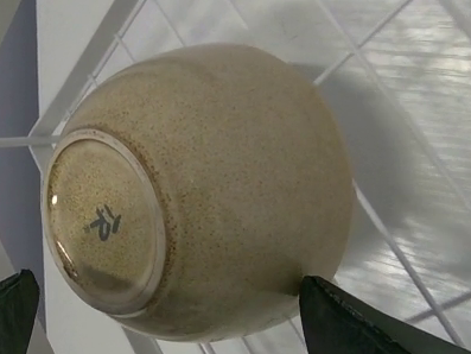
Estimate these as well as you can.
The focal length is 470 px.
I'm trying to tell which is farther from the camera, the dish rack or the tall beige cup.
dish rack
More than 20cm wide: is that true of the tall beige cup? Write 1 for yes and 0 for no.
0
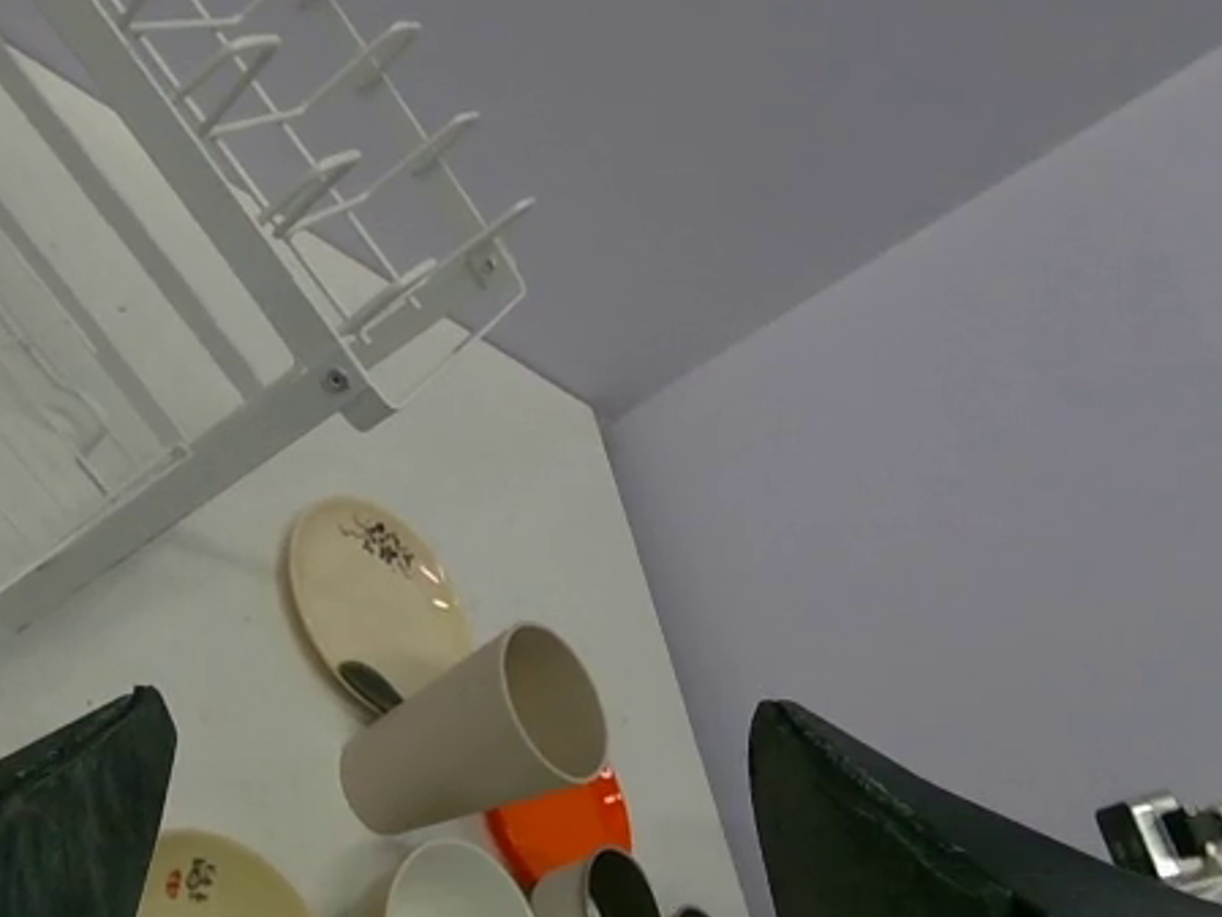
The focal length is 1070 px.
I'm trying to tell which is farther from the camera, the orange plate or the tall beige cup @ (504,730).
orange plate
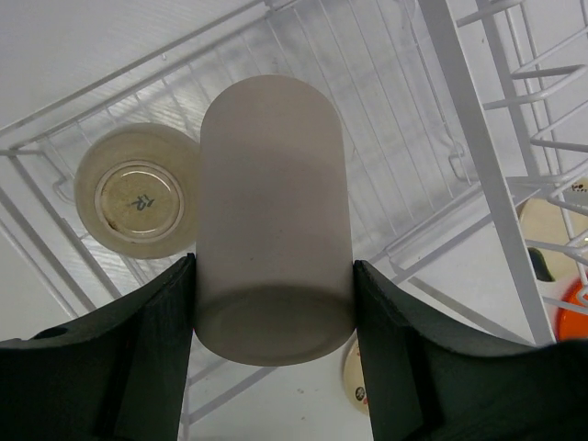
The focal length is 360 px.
I'm trying to tell which is farther from the camera, the orange plate or the dish rack.
orange plate
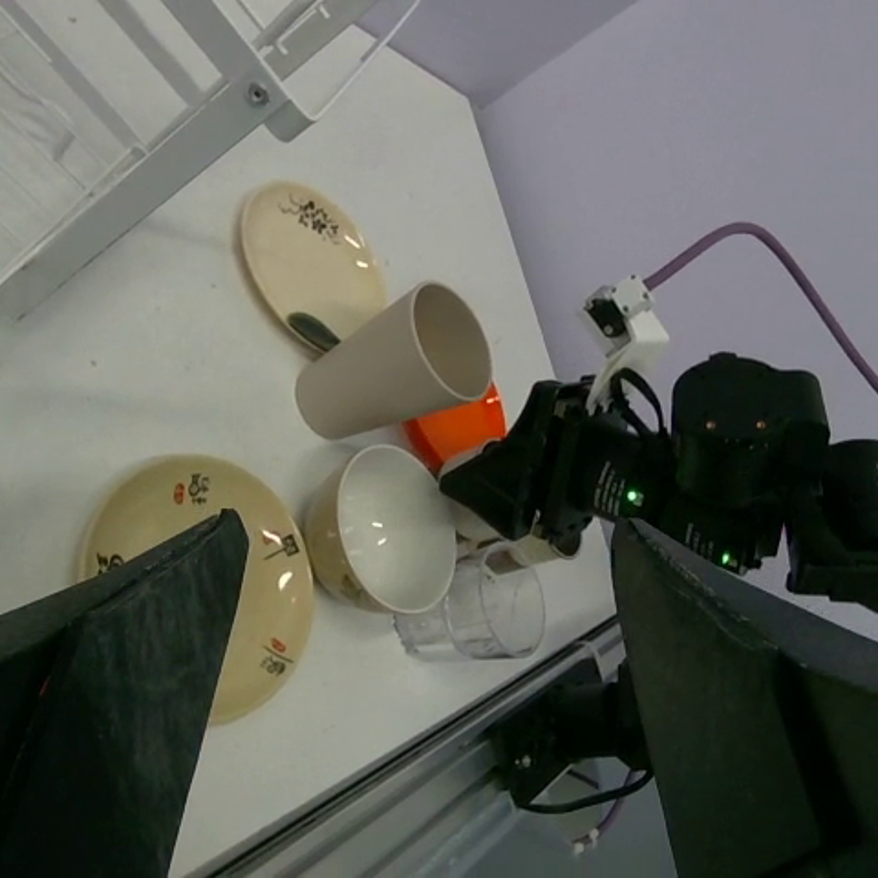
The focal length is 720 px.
I'm trying to tell which is farther from the camera, the tall beige cup @ (416,361) or the orange plate.
orange plate
